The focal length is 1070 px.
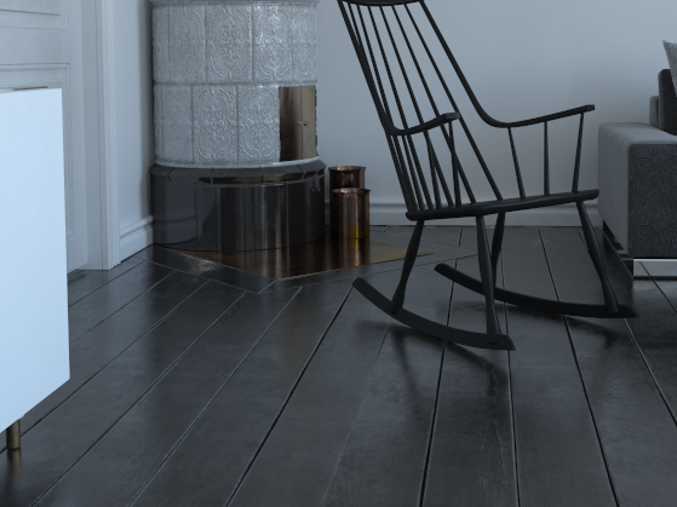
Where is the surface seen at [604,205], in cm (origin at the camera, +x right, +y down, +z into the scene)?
(111, -20, 440)

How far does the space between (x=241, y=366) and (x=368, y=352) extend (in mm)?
342

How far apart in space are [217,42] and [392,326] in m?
1.64

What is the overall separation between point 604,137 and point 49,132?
2778 mm

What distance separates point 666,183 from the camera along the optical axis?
12.0ft

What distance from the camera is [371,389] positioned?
2.60 metres

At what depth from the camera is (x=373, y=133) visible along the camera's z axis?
4915 mm

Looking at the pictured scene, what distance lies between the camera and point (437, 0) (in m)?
4.76

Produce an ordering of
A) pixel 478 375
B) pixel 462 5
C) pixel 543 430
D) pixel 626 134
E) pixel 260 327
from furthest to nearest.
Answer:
pixel 462 5, pixel 626 134, pixel 260 327, pixel 478 375, pixel 543 430

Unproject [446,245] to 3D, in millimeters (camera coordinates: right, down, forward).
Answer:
(448, -36, 4442)

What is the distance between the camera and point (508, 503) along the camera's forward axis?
6.37 ft

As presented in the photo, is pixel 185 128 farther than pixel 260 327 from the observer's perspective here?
Yes

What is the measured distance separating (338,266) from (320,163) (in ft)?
2.40

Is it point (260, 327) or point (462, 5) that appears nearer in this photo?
point (260, 327)

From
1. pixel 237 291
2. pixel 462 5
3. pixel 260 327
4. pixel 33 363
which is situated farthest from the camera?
pixel 462 5

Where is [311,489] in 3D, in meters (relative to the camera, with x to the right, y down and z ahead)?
(-0.05, 0.43, 2.03)

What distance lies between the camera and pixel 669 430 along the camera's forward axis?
7.47 feet

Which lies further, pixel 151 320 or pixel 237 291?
pixel 237 291

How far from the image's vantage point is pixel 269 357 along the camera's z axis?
288cm

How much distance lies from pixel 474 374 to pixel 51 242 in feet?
3.57

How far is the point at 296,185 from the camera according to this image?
14.6 feet

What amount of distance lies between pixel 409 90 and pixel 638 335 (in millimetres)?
1042

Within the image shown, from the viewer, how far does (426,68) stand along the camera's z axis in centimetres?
482
